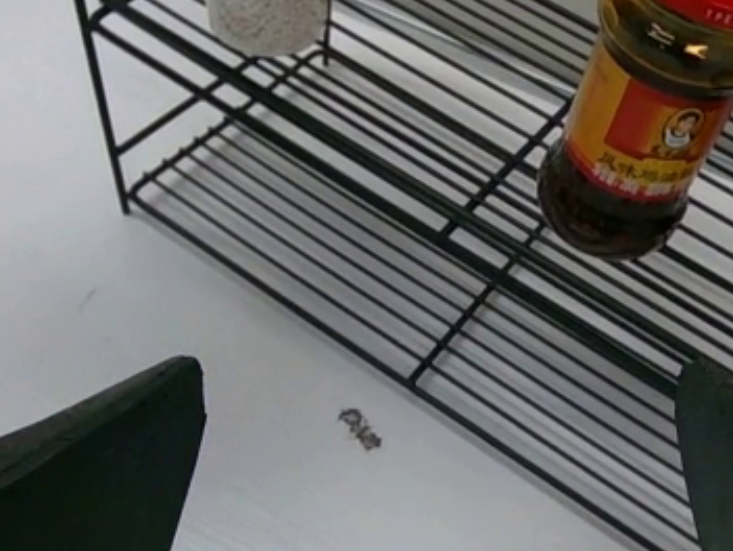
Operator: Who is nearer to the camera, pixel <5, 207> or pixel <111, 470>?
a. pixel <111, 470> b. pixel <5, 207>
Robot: a
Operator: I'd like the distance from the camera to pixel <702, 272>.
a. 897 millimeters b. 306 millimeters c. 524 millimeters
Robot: c
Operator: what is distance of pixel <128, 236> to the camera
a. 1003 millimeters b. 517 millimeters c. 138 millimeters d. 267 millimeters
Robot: b
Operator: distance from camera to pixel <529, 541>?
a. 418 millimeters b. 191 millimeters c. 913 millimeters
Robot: a
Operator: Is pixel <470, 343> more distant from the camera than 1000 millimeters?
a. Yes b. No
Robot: b
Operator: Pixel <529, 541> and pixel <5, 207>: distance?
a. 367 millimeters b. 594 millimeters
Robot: a
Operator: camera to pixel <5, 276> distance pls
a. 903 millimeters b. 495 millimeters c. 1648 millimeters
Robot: b
